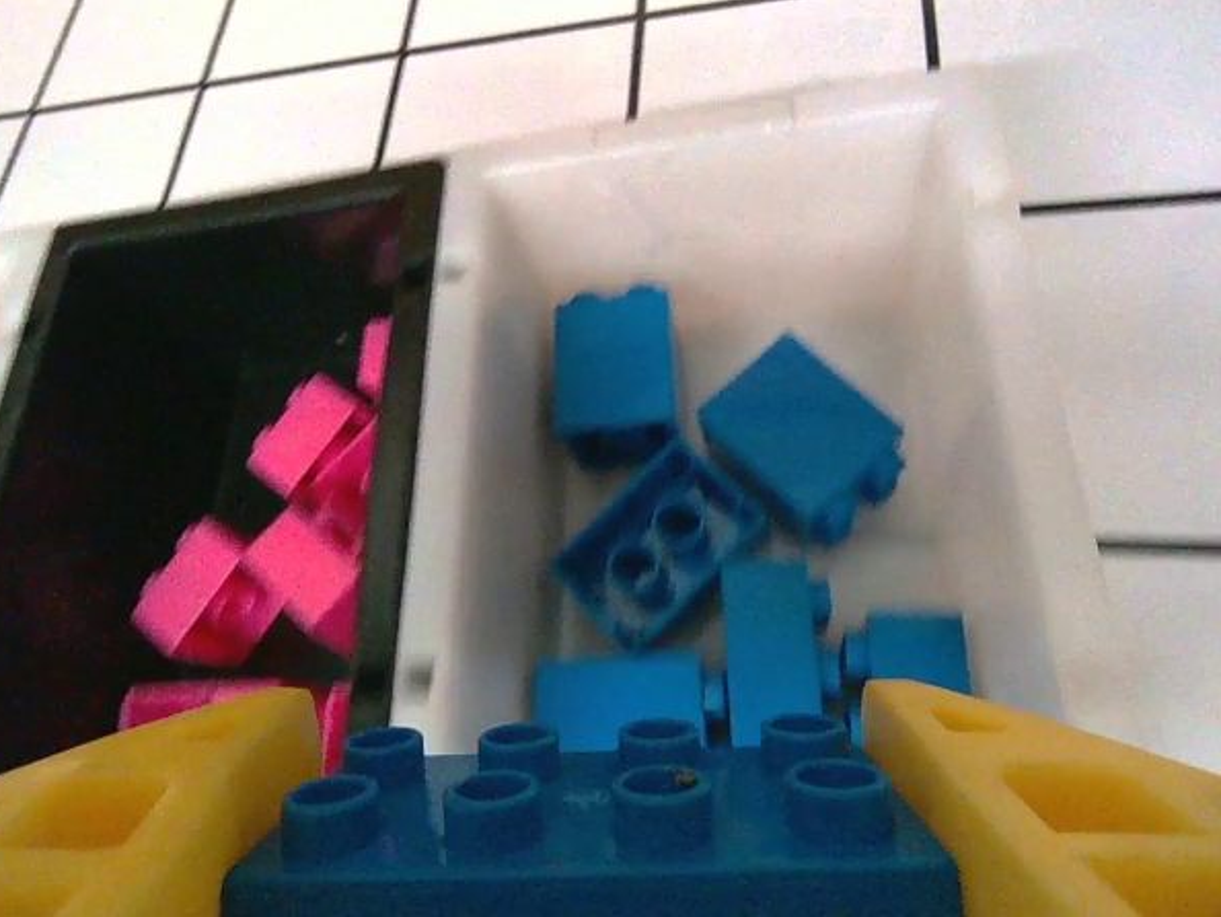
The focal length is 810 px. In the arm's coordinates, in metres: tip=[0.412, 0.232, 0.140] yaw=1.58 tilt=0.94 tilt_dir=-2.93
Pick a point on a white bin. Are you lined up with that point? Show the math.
White bin: pixel (977, 321)
Where the gripper would land if it went straight down: (580, 732)
Error right in the picture ≈ 0.067 m
Error up in the picture ≈ 0.076 m
Picture right, in the arm's axes = (cos(yaw), sin(yaw)) = (cos(1.58), sin(1.58)) = (-0.009, 1.000)
Picture up, in the arm's axes = (-sin(yaw), cos(yaw)) = (-1.000, -0.009)
Move = error right * picture right + error up * picture up = 0.067 * (-0.009, 1.000) + 0.076 * (-1.000, -0.009) = (-0.077, 0.066) m
New position = tip + move = (0.412, 0.232) + (-0.077, 0.066) = (0.335, 0.298) m
Length of the move = sqrt((-0.077)^2 + 0.066^2) = 0.101 m
Lined up (within 0.02 m)? 0.101 >= 0.02, so no
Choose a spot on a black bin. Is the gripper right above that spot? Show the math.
Black bin: pixel (173, 342)
Where the gripper would land if it went straight down: (580, 732)
Error right in the picture ≈ -0.146 m
Error up in the picture ≈ 0.124 m
Picture right, in the arm's axes = (cos(yaw), sin(yaw)) = (cos(1.58), sin(1.58)) = (-0.009, 1.000)
Picture up, in the arm's axes = (-sin(yaw), cos(yaw)) = (-1.000, -0.009)
Move = error right * picture right + error up * picture up = -0.146 * (-0.009, 1.000) + 0.124 * (-1.000, -0.009) = (-0.123, -0.147) m
New position = tip + move = (0.412, 0.232) + (-0.123, -0.147) = (0.289, 0.085) m
Length of the move = sqrt((-0.123)^2 + (-0.147)^2) = 0.192 m
Lined up (within 0.02 m)? 0.192 >= 0.02, so no
